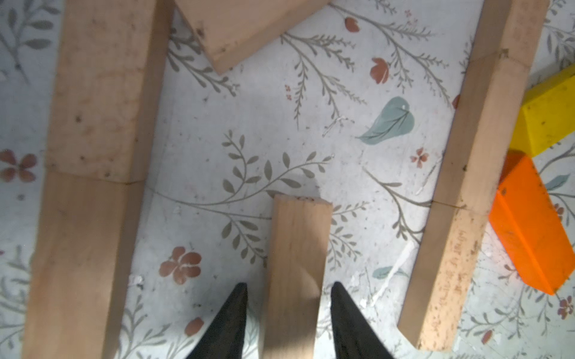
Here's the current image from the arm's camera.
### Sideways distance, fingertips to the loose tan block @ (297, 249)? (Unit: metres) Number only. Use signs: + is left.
-0.004

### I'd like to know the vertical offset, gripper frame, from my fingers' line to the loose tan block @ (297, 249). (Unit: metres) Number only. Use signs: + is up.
0.028

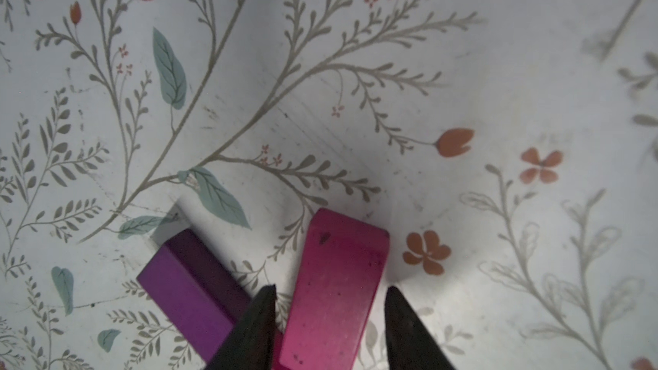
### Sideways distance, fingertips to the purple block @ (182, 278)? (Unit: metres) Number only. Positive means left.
0.064

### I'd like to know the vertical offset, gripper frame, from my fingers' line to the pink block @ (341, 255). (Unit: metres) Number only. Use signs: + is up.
0.019

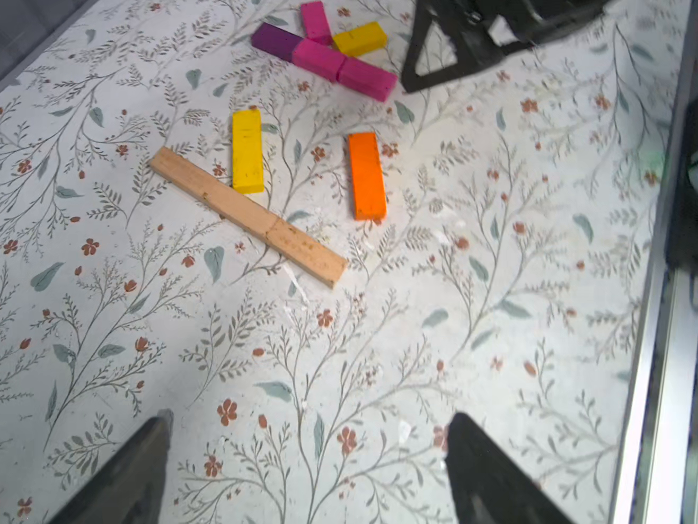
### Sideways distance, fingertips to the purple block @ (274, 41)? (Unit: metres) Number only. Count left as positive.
0.036

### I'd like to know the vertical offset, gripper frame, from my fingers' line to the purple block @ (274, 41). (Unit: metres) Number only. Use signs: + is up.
0.083

